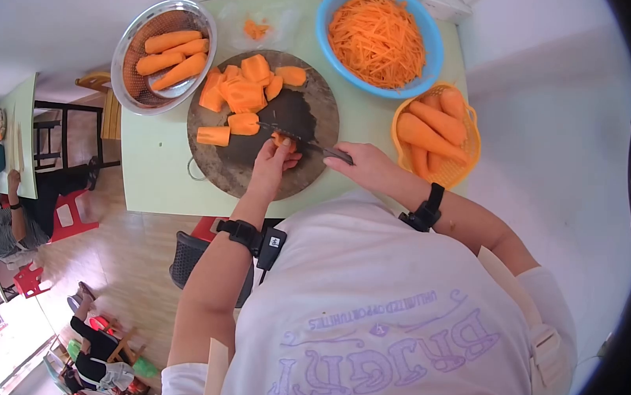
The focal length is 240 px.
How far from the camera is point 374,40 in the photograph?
40.0 cm

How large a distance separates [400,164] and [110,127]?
1.331 metres

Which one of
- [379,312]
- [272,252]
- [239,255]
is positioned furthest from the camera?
[272,252]

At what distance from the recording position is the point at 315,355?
0.518 ft

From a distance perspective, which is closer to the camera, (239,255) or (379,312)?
(379,312)

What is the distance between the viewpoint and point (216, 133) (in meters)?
0.487

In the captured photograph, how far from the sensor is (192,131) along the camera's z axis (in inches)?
19.00

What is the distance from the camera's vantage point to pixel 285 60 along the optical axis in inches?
18.28

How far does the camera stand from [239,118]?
0.480 metres

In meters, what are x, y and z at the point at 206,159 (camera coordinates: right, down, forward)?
(-0.246, -0.083, 0.501)

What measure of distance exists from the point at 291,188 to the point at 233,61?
0.319 meters

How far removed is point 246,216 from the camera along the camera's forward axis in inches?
14.68

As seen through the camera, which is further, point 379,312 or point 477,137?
point 477,137

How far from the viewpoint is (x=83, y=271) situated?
122.3cm

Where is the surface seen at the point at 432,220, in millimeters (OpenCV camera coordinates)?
(182, 38, 340)

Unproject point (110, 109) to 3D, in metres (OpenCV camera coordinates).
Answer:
(-1.066, -0.446, 0.855)

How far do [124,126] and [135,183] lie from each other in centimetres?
17.0

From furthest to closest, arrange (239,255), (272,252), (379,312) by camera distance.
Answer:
(272,252) → (239,255) → (379,312)

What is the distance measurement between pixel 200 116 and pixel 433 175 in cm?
58.3

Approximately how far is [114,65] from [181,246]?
0.724 meters

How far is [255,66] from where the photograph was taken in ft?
1.491

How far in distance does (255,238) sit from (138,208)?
1.625 ft

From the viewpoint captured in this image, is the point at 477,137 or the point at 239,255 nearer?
the point at 239,255
